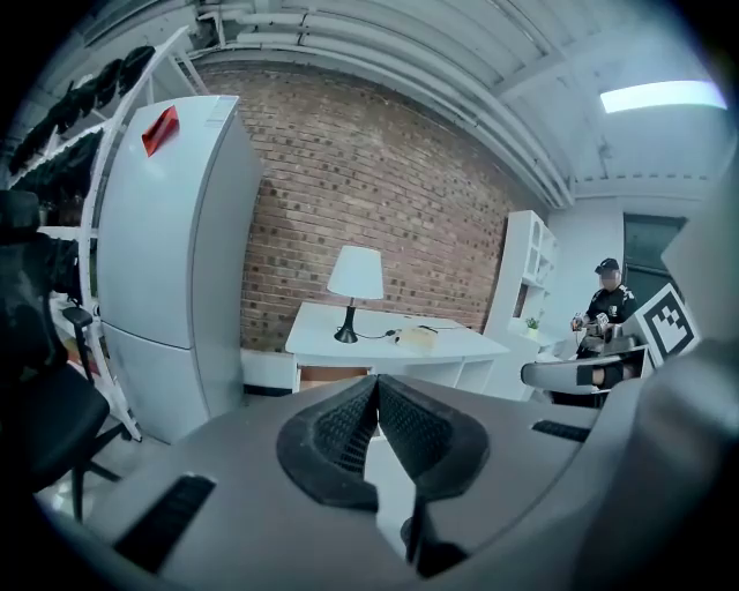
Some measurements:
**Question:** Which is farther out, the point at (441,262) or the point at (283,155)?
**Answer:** The point at (441,262)

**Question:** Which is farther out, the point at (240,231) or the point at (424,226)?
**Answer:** The point at (424,226)

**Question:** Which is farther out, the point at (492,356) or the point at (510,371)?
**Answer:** The point at (510,371)

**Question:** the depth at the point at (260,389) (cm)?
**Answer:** 107.4 centimeters

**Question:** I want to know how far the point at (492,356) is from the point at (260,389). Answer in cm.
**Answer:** 159.9 centimeters

